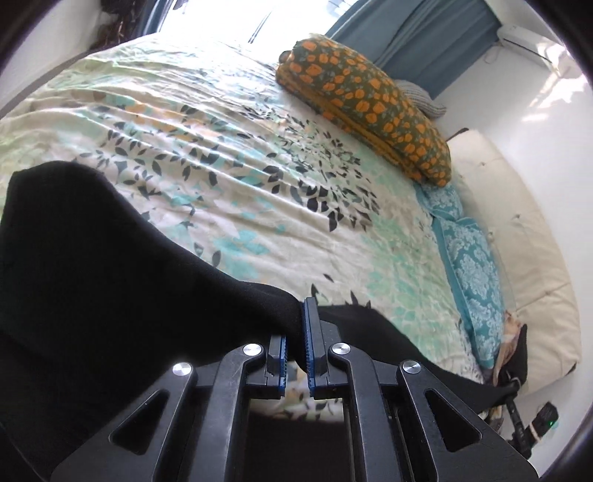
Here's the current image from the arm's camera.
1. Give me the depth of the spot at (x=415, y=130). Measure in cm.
Roughly 78.8 centimetres.
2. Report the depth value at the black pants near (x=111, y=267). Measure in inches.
I'd say 4.5 inches.
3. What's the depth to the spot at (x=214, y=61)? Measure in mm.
593 millimetres or so.
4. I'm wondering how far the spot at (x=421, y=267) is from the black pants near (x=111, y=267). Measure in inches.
Around 29.0 inches, point to point.
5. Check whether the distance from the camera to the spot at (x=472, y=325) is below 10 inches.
no
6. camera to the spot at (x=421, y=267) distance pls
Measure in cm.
About 63.2 centimetres from the camera.
